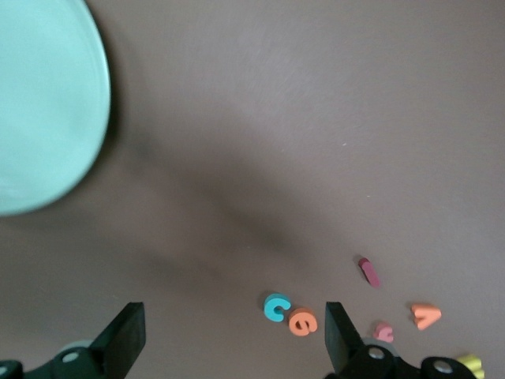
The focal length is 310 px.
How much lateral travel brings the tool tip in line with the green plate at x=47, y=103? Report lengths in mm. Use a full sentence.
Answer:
The arm's lateral step to align the jaws with the green plate at x=47, y=103 is 149 mm left.
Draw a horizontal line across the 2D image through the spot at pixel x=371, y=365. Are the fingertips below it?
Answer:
No.
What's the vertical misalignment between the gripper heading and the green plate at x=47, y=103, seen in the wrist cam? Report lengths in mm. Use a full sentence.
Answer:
Measured in the wrist cam image, the green plate at x=47, y=103's vertical distance from the end effector's aim line is 125 mm up.
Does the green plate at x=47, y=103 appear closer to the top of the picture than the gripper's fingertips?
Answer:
Yes.
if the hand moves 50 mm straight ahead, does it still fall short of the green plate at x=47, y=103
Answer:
yes
